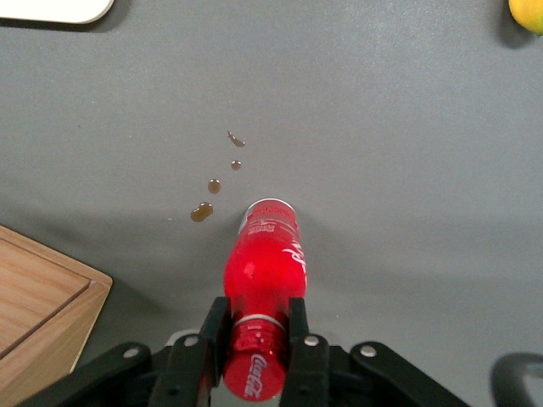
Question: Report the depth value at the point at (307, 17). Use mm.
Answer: 264 mm

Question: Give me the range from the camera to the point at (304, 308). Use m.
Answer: 0.137 m

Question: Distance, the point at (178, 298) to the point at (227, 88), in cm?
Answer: 20.6 cm

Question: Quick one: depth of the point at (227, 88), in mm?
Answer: 276 mm

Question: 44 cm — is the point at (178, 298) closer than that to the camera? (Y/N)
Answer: Y

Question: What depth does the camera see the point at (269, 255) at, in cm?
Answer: 18.3 cm

